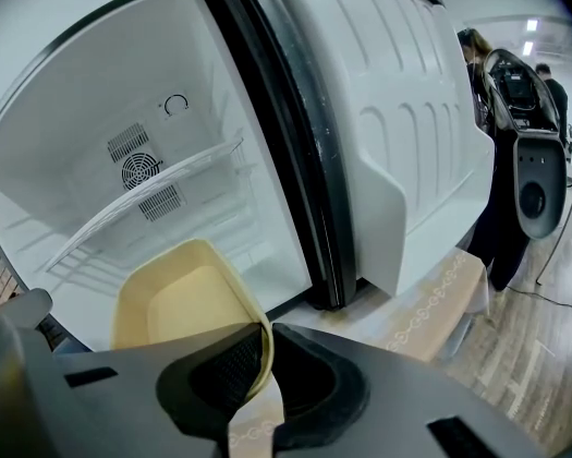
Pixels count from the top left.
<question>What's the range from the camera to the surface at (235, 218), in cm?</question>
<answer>~37.3 centimetres</answer>
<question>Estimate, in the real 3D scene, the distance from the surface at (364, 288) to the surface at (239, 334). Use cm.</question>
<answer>~18.2 centimetres</answer>
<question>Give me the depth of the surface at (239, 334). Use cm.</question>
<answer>~8.1 centimetres</answer>
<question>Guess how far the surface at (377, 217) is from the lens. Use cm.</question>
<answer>~13.9 centimetres</answer>
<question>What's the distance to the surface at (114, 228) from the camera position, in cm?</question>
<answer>~25.8 centimetres</answer>
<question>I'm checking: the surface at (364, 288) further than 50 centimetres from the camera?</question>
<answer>no</answer>
